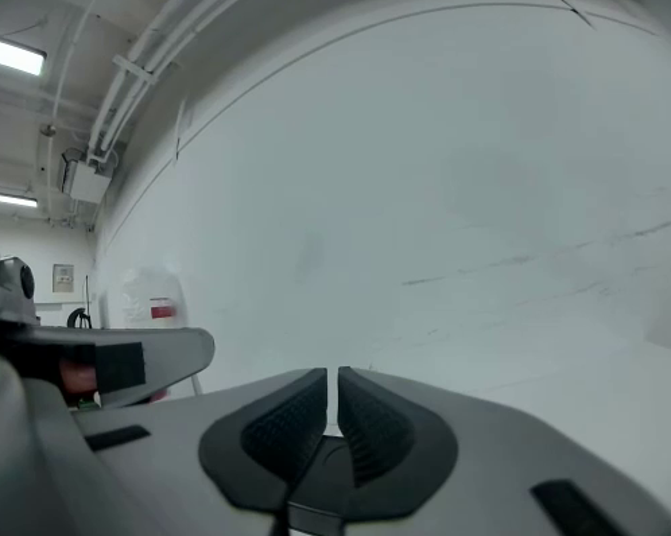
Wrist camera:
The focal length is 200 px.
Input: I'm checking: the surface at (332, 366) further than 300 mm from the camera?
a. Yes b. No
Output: a
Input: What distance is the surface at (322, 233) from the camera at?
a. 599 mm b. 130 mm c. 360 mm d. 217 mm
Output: a
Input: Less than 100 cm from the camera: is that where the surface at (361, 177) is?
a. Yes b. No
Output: a
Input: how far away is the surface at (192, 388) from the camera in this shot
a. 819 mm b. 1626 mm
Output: a
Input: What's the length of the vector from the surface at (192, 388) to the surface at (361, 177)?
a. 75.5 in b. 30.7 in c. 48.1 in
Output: c
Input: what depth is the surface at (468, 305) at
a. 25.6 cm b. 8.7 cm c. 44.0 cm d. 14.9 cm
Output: c
